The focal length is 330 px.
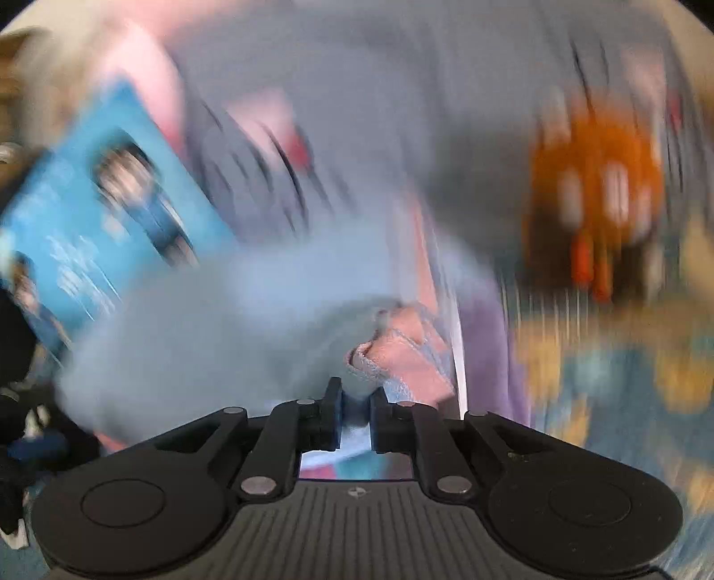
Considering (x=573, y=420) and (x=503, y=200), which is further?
(x=503, y=200)

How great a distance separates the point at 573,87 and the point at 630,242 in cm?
24.6

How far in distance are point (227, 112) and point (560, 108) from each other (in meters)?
0.454

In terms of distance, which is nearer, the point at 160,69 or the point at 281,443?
the point at 281,443

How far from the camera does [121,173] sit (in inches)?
13.45

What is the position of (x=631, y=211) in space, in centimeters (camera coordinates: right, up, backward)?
(26.7, 9.8, -23.4)

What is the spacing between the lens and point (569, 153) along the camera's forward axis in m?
0.234

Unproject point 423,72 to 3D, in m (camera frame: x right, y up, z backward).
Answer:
(0.084, 0.314, -0.351)

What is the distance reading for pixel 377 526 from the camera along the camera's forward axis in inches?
1.87

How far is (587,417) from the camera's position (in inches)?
8.21

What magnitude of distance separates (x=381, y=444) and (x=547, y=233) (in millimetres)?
302

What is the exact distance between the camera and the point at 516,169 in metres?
0.382

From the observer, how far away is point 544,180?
0.899ft

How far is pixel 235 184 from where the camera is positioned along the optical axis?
46.9 cm

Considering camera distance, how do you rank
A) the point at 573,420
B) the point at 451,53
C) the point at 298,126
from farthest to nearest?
the point at 298,126 → the point at 451,53 → the point at 573,420

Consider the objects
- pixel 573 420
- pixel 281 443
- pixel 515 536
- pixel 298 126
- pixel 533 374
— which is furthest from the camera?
pixel 298 126

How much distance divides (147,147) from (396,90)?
356 mm

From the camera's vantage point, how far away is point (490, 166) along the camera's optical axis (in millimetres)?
389

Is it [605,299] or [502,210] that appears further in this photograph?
[502,210]

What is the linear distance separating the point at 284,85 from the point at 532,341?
45.6cm

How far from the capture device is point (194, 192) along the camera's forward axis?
0.425 m

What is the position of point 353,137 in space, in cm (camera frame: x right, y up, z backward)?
(-0.8, 23.5, -40.8)

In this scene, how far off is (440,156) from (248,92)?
300mm
